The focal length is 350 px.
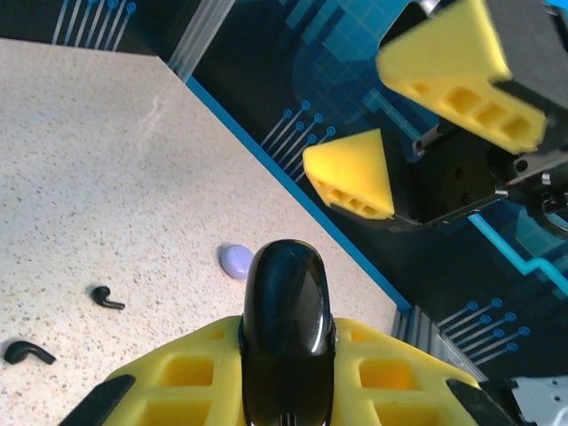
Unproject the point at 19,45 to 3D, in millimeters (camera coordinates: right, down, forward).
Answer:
(-364, -230, 472)

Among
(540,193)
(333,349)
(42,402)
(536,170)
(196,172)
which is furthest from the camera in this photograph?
(196,172)

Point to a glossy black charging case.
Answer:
(284,311)

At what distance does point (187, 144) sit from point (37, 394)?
1.346 feet

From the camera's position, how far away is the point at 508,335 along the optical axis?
67.0 cm

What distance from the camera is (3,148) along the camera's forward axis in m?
0.356

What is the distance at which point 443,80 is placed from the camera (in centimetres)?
11.4

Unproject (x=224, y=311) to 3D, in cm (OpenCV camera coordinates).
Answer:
(-6.9, 11.5, 40.3)

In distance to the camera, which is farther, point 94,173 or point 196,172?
point 196,172

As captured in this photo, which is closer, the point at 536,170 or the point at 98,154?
the point at 536,170

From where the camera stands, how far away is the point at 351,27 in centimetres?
62.1

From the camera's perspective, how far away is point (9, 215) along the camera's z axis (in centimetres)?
31.6

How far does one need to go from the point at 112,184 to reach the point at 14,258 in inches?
5.72

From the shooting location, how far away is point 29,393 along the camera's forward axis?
0.246 m

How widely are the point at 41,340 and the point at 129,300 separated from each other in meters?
0.080

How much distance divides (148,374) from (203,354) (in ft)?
0.036

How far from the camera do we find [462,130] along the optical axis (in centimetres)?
19.1

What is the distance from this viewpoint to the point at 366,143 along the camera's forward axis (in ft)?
0.695
